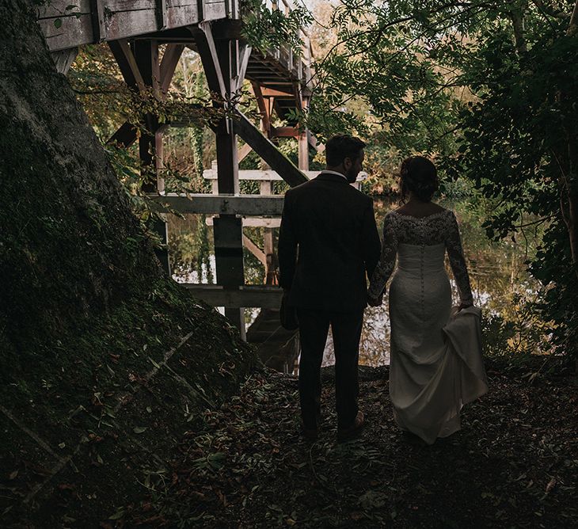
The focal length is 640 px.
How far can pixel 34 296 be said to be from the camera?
3.40m

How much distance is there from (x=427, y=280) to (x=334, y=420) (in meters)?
1.14

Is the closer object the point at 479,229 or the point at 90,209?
the point at 90,209

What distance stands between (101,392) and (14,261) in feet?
2.70

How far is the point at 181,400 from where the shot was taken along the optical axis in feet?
12.8

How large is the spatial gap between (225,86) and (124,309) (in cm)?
794

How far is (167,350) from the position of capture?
13.7 feet

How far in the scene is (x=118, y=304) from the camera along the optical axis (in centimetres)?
411

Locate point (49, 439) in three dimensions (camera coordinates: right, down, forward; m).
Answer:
(-1.07, 0.78, 2.87)

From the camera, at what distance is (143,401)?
141 inches

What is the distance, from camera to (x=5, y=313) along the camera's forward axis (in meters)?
3.20

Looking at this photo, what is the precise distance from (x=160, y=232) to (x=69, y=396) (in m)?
11.2

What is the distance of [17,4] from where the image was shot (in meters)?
4.14

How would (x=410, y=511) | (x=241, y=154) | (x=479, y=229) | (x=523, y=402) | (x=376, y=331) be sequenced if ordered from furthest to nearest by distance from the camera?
(x=479, y=229), (x=241, y=154), (x=376, y=331), (x=523, y=402), (x=410, y=511)

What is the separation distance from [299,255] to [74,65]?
24.5 ft

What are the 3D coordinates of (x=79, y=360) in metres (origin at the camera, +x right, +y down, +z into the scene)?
(-1.12, 0.52, 3.45)

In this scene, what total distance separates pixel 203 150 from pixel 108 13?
74.1 ft

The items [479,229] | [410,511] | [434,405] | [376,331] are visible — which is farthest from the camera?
[479,229]

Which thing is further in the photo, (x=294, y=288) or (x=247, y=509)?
(x=294, y=288)

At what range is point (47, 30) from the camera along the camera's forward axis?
5.17m

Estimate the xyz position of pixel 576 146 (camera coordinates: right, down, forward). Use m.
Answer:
(1.85, -0.75, 4.12)

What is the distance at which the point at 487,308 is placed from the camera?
10945mm

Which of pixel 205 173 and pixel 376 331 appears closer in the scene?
pixel 376 331
